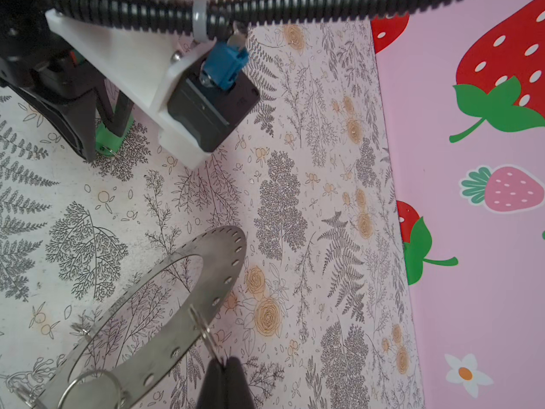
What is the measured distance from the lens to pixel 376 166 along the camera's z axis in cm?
54.6

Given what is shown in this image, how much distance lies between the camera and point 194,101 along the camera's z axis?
125mm

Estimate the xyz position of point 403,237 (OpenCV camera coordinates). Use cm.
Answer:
(24.2, 6.1, 60.6)

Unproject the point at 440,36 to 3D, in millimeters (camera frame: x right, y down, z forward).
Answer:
(287, -274, 570)

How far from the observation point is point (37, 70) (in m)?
0.116

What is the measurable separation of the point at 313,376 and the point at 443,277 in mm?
323

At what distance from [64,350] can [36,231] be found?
8.5cm

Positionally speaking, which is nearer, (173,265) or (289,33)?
(173,265)

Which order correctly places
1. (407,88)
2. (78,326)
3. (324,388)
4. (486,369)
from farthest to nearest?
1. (407,88)
2. (486,369)
3. (324,388)
4. (78,326)

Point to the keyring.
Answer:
(222, 250)

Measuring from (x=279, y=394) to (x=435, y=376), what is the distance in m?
0.378

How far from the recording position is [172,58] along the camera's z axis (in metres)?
0.120

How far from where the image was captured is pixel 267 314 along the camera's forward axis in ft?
1.076

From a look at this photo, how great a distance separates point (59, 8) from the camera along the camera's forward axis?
98mm

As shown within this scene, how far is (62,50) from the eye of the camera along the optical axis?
11.7 centimetres

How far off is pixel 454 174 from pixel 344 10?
0.530 meters

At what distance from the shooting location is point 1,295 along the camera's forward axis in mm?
168

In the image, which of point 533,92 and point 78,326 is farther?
point 533,92
